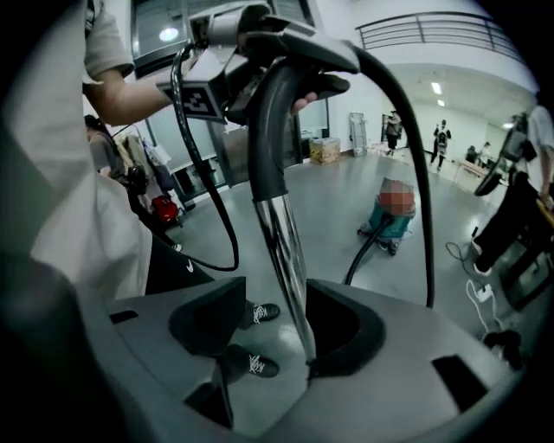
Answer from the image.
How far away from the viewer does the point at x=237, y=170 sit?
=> 2.4 m
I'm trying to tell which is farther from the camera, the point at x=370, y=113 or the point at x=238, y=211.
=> the point at x=370, y=113
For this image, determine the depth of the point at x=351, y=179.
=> 1.9 m
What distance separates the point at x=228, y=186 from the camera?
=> 2.5 m
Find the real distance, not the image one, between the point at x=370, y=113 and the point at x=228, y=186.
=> 4.4 m
